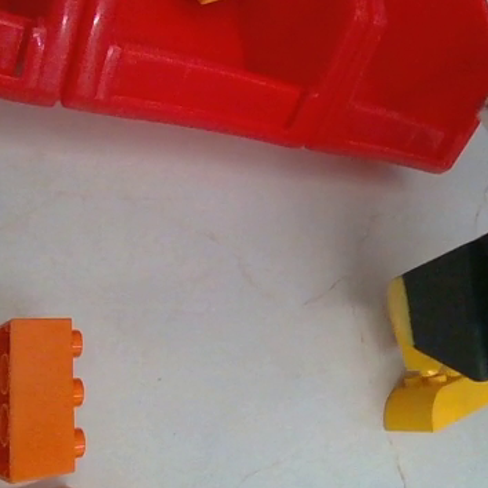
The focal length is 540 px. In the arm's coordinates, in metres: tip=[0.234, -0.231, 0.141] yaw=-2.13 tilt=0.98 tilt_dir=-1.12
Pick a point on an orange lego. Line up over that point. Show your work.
Orange lego: at (35, 441)
Spot straight below the gripper: (63, 440)
Error right in the picture ≈ -0.009 m
Error up in the picture ≈ -0.001 m
Picture right, in the arm's axes = (cos(yaw), sin(yaw)) = (cos(-2.13), sin(-2.13)) = (-0.531, -0.848)
Picture up, in the arm's axes = (-sin(yaw), cos(yaw)) = (0.848, -0.531)
Move = error right · picture right + error up · picture up = -0.009 · (-0.531, -0.848) + (-0.001) · (0.848, -0.531) = (0.004, 0.008) m
New position = tip + move = (0.234, -0.231) + (0.004, 0.008) = (0.238, -0.223) m
Length of the move = √(0.004² + 0.008²) = 0.009 m
Lined up before moving (within 0.02 m)? 0.009 < 0.02, so yes
